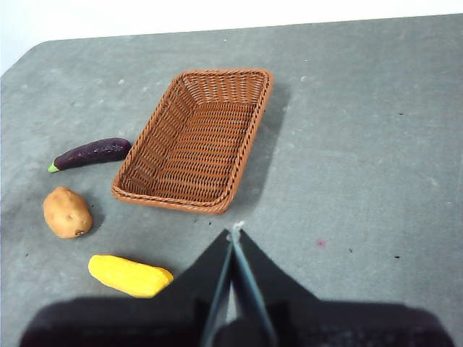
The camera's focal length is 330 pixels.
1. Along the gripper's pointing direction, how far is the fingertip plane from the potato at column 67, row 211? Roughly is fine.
Around 32 cm forward.
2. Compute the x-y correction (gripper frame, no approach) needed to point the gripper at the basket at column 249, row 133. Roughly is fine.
It's 2 cm right and 5 cm down.
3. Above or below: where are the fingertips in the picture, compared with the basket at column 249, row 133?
The fingertips appear below the basket at column 249, row 133 in the picture.
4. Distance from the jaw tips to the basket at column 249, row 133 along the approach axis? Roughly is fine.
35 cm ahead.
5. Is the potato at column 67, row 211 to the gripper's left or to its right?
Left, no doubt.
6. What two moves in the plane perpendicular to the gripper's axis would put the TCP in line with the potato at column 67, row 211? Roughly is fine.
Go 25 cm left and 16 cm down.
